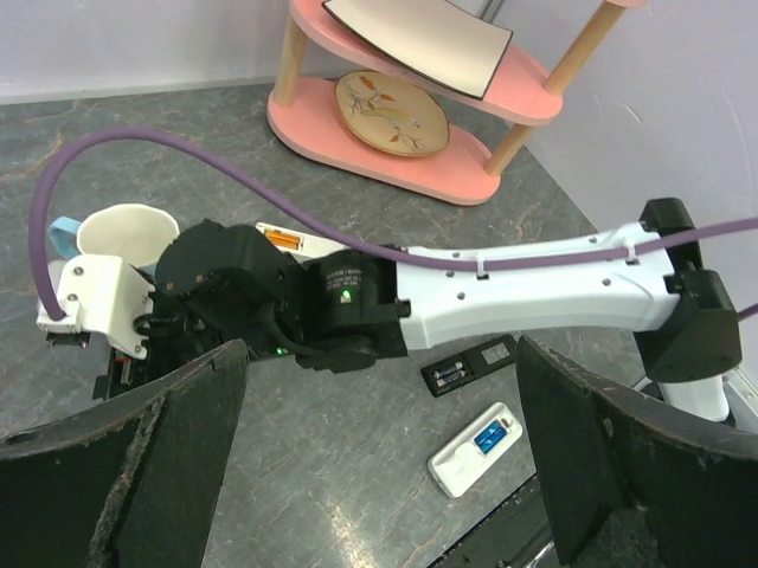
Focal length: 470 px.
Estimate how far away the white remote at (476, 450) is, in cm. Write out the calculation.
True span ≈ 4.9 cm
Edges: (461, 433), (491, 466)
Span in the image = √((491 − 461)² + (466 − 433)²) = 45 px
Depth = focal length × true span ÷ span in the image = 470 × 4.9 ÷ 45 = 51.2 cm
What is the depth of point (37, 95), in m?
0.583
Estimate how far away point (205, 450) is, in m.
0.114
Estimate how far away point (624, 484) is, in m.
0.081
